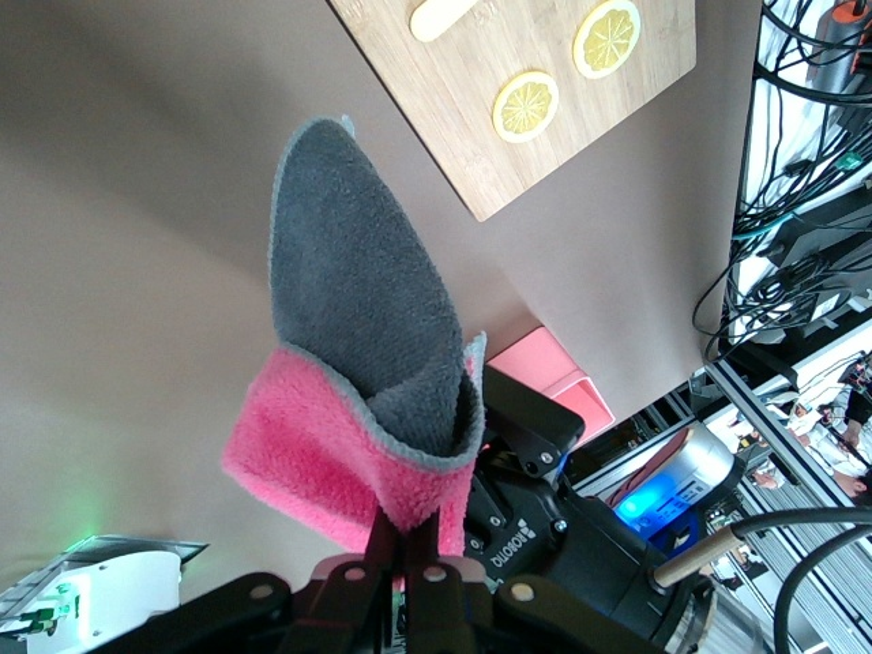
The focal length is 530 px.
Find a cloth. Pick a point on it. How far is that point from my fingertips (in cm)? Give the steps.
Where the fingertips would meet: pixel (407, 532), depth ~ 16.4 cm
Cloth: pixel (361, 418), depth ~ 13.1 cm
Ahead = object depth - fingertip depth = 13.1 - 16.4 = -3.3 cm
Right of the fingertips ~ -0.9 cm
Down from the fingertips ~ -4.1 cm
Total distance = sqrt(ahead**2 + right**2 + down**2) = sqrt((-3.3)**2 + (-0.9)**2 + (-4.1)**2) = 5.3 cm
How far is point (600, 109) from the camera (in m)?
0.479
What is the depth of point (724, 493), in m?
0.273
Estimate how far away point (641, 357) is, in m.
0.988
